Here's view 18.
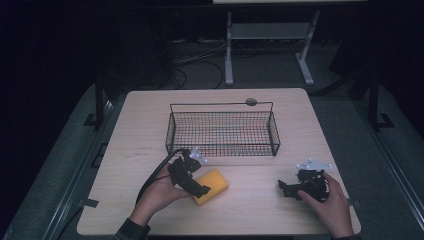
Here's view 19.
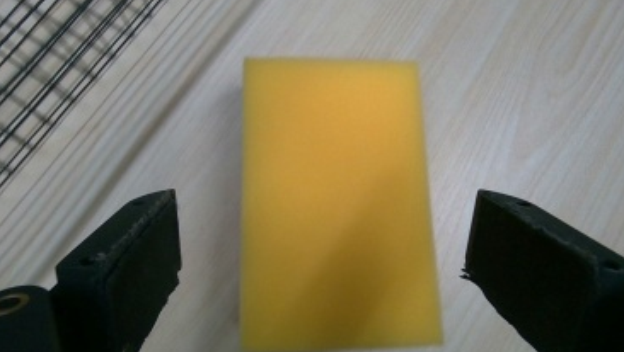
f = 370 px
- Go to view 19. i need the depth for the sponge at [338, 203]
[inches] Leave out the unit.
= 5.1
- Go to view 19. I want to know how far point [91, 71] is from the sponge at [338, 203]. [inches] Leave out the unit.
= 5.0
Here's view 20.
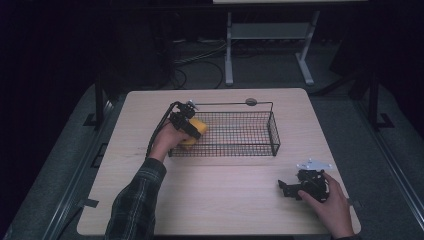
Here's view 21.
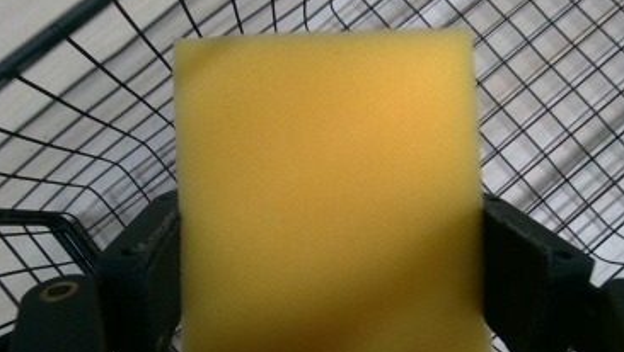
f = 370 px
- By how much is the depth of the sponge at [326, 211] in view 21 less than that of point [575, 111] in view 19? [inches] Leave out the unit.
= 4.4
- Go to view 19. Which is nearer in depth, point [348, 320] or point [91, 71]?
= point [348, 320]
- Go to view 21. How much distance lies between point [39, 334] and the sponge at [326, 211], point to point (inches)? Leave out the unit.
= 2.1
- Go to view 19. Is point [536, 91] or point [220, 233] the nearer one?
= point [220, 233]
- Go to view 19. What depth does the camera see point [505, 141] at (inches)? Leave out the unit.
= 7.1
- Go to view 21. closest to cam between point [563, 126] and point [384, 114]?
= point [384, 114]
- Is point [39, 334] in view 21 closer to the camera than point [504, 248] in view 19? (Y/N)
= Y
